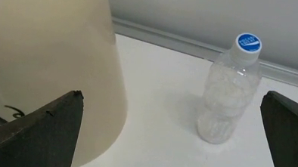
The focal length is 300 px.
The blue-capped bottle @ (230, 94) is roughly 6.2 centimeters across.
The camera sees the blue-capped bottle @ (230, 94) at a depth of 36.2 centimeters.
